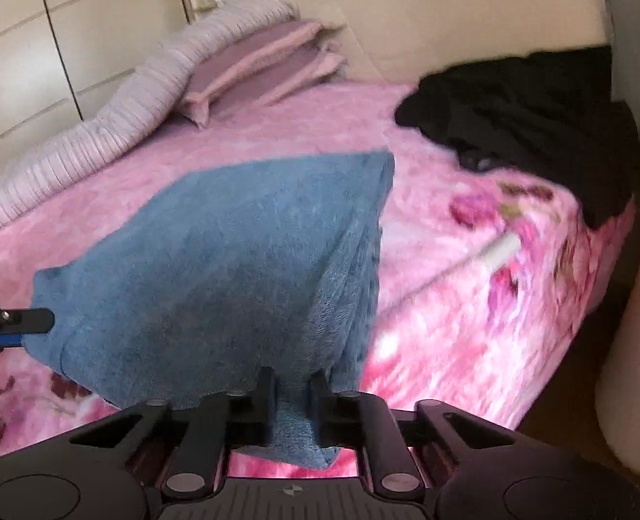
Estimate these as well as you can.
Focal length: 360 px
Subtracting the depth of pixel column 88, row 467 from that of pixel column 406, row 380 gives 18 cm.
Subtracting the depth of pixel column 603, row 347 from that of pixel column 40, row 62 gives 66 cm.
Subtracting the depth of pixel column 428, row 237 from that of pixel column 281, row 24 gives 55 cm.
